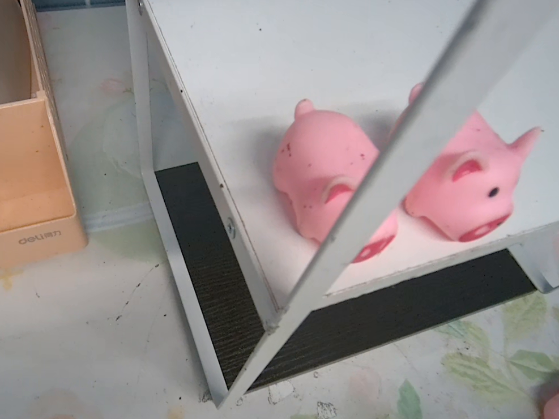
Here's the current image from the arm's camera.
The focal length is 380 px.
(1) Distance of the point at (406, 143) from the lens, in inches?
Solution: 2.5 inches
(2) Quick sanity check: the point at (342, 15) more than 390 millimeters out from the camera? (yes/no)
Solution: No
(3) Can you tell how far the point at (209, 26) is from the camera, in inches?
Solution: 7.3 inches
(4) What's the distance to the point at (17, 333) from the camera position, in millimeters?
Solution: 237 millimeters
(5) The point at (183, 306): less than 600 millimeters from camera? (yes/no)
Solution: Yes
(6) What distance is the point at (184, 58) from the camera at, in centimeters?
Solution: 17.0 centimeters
